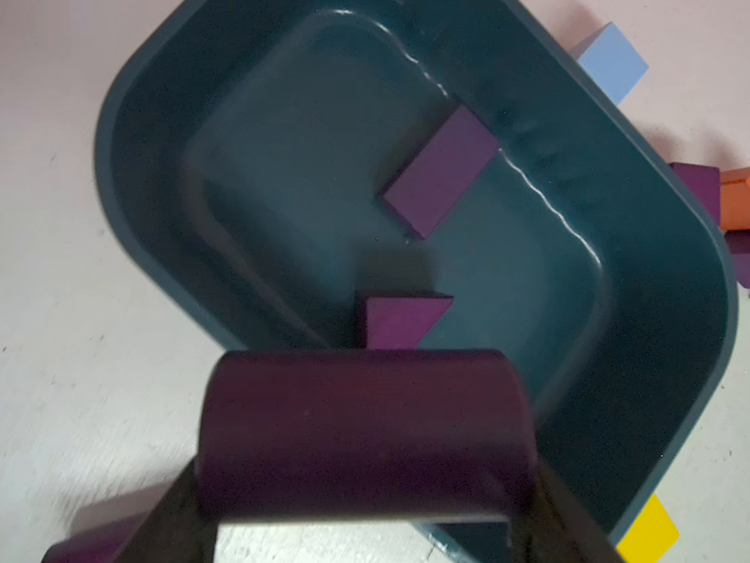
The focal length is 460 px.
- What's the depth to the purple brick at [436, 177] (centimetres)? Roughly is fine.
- 22 cm
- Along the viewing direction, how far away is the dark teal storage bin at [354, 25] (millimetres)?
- 233 mm
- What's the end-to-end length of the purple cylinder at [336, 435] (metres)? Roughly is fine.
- 0.06 m
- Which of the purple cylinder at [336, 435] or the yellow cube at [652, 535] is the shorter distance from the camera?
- The purple cylinder
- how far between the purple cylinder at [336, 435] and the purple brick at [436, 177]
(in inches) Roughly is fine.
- 6 in
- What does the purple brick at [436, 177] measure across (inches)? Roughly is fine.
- 1 in
